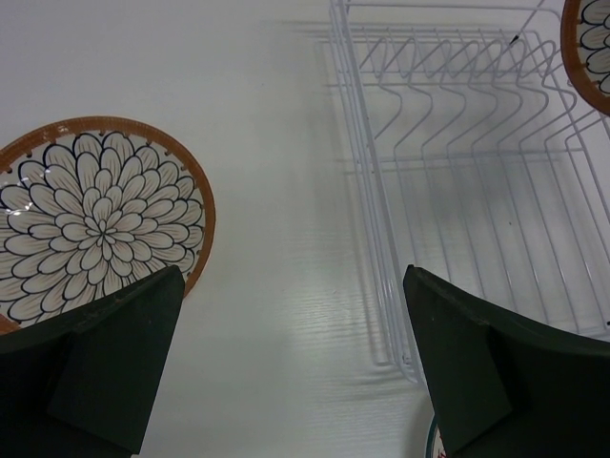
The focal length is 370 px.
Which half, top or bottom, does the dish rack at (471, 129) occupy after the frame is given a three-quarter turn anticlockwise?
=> bottom
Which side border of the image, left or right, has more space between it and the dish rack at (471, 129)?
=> left
